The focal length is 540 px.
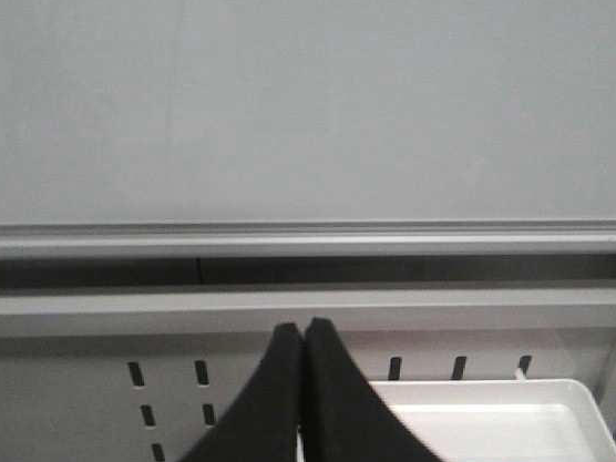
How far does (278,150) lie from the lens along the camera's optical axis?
0.889 ft

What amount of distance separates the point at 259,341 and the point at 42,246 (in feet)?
0.47

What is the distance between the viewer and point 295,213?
29.3cm

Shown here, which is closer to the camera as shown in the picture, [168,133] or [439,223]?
[168,133]

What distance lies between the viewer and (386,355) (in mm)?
351

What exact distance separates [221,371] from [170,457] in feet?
0.34

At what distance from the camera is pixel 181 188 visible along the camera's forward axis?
0.908 feet

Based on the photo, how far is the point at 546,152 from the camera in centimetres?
28.7

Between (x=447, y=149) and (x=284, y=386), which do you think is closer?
(x=284, y=386)

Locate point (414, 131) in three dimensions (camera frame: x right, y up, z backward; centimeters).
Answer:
(5.4, 5.0, -27.2)

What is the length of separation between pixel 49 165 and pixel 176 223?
0.219ft

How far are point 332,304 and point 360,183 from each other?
8.7cm

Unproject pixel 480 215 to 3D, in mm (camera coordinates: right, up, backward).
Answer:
(98, 9, -308)

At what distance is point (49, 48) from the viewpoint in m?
0.23

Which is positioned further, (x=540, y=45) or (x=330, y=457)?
(x=540, y=45)

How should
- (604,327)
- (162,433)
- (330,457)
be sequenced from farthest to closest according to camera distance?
(162,433) > (604,327) > (330,457)

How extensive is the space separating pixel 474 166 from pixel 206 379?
22.5cm

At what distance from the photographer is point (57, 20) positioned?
0.23 metres

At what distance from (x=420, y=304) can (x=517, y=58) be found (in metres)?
0.15

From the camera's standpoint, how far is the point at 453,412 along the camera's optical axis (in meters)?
0.33

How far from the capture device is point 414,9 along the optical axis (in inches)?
9.36

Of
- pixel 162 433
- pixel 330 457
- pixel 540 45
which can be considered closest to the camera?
pixel 330 457

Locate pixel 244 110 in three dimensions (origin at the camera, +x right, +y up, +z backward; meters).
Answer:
(-0.030, 0.057, -0.257)
